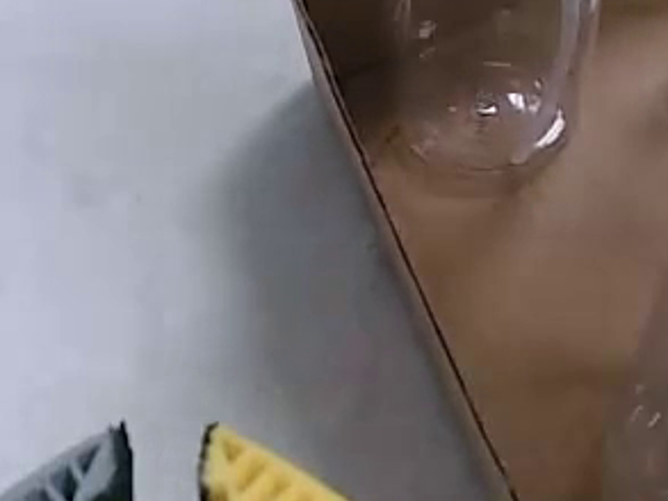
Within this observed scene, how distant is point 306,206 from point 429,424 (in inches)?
2.19

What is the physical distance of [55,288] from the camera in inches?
9.03

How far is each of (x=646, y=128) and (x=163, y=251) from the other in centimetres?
10.8

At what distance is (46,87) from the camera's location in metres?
0.248

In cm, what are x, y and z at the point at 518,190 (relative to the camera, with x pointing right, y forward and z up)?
(3.9, 23.3, 1.3)

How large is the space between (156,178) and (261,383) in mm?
55

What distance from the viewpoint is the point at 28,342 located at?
22.3cm

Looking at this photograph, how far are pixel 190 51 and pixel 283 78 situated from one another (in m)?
0.025

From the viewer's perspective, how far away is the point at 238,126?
243mm

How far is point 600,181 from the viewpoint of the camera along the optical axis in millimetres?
233

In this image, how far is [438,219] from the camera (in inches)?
9.04

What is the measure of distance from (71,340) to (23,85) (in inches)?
2.68

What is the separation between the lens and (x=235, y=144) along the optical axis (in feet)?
0.791

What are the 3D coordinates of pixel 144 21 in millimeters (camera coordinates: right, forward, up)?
(-46, 254, 57)

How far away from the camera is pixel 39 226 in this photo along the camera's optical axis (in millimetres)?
235

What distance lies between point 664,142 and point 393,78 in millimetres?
59

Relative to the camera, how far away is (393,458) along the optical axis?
0.698 feet

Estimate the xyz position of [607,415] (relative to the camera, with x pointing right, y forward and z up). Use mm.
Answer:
(53, 212, -32)
